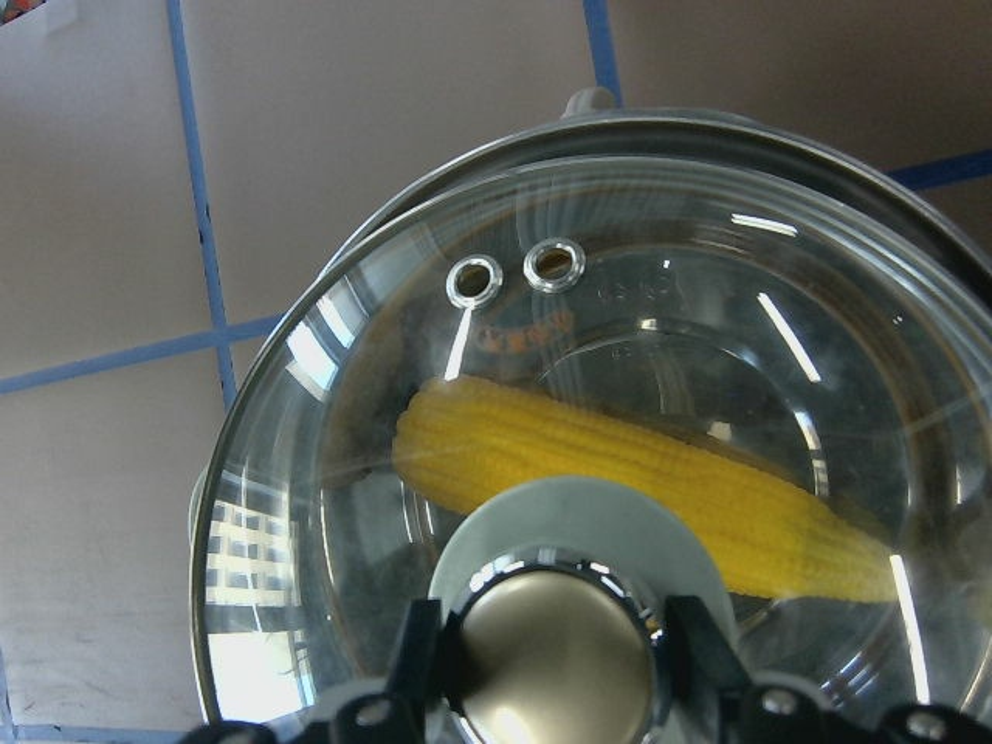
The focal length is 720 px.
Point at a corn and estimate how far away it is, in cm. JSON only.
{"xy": [620, 467], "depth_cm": 23.5}
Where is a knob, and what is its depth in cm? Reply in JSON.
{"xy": [551, 659], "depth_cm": 13.2}
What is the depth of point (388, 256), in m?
0.217
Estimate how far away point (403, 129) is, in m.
0.370
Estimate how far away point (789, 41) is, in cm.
30.3
